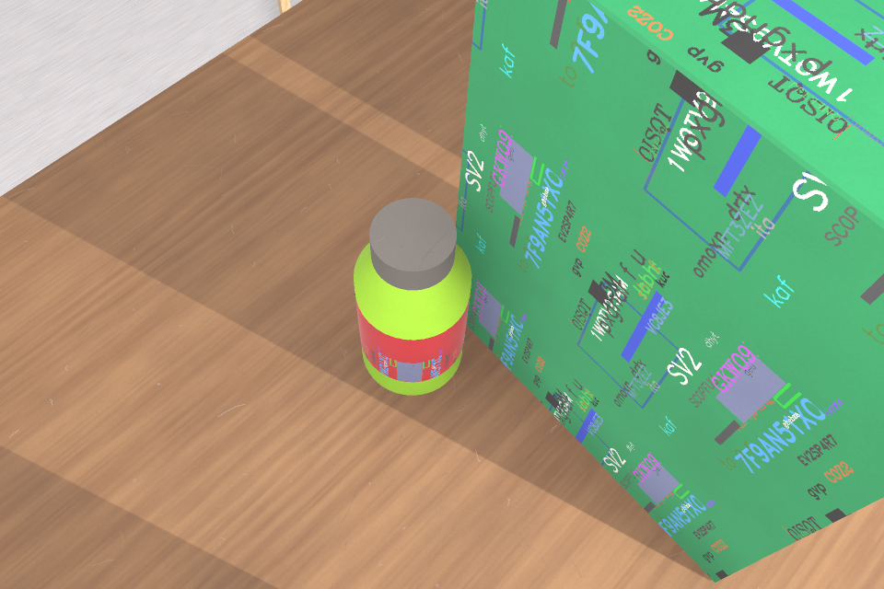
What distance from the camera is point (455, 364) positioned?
0.35 metres

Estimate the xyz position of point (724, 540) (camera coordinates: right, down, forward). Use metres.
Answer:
(0.100, 0.088, 0.289)

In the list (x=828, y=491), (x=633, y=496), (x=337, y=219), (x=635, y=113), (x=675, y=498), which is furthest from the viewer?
(x=337, y=219)

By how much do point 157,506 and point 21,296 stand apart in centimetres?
12.1

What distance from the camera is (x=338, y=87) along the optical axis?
43.2 cm

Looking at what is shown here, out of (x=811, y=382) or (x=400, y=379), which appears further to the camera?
(x=400, y=379)

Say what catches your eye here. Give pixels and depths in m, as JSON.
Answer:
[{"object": "bottle", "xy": [412, 297], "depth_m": 0.285}]

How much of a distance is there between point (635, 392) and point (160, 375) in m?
0.20

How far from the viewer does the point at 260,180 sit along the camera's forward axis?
402mm

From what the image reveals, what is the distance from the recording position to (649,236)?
0.713 ft

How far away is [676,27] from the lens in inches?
7.06

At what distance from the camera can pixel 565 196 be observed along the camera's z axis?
0.783 ft

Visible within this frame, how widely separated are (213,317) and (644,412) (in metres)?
0.19

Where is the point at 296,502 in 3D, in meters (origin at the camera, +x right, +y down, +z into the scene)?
(-0.059, 0.084, 0.327)

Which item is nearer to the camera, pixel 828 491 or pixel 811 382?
pixel 811 382

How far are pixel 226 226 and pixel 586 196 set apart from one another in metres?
0.21

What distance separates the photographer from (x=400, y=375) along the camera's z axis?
0.33 m

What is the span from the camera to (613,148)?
20.8cm
